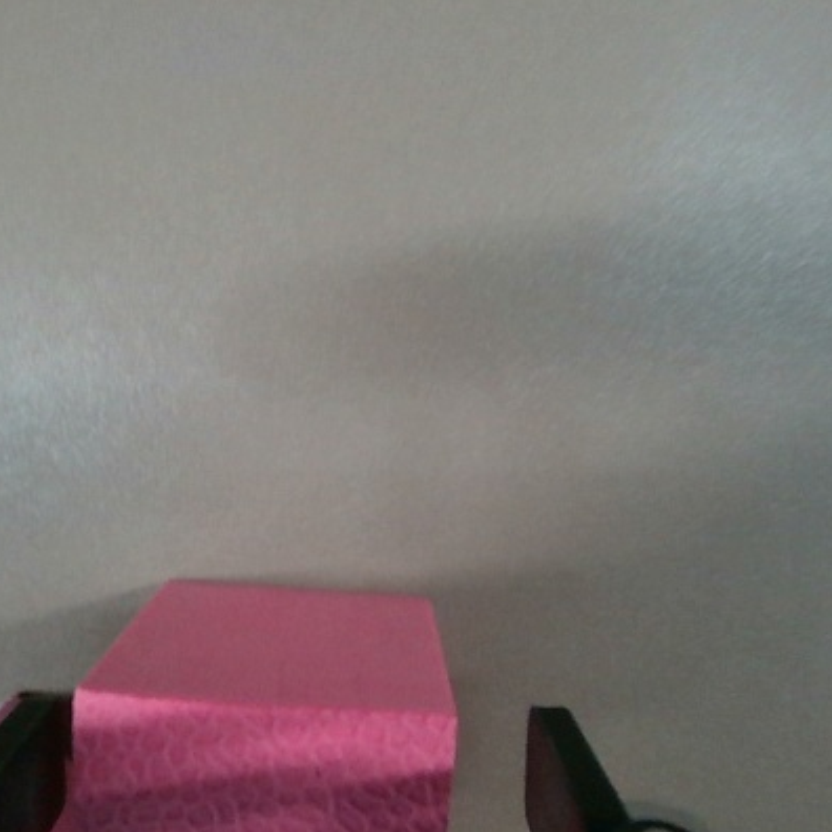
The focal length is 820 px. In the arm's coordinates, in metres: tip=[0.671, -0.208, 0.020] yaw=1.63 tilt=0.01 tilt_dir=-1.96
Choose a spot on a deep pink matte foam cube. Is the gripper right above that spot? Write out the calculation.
Deep pink matte foam cube: pixel (267, 728)
Where the gripper would land: (295, 749)
Gap right in the image ≈ -0.001 m
Gap up in the image ≈ 0.021 m
Image right, in the arm's axes = (cos(yaw), sin(yaw)) = (cos(1.63), sin(1.63)) = (-0.059, 0.998)
Image up, in the arm's axes = (-sin(yaw), cos(yaw)) = (-0.998, -0.059)
Move = gap right × image right + gap up × image up = -0.001 × (-0.059, 0.998) + 0.021 × (-0.998, -0.059) = (-0.021, -0.002) m
New position = tip + move = (0.671, -0.208) + (-0.021, -0.002) = (0.650, -0.210) m
Distance to move = √((-0.021)² + (-0.002)²) = 0.021 m
Lined up (within 0.02 m)? 0.021 ≥ 0.02, so no
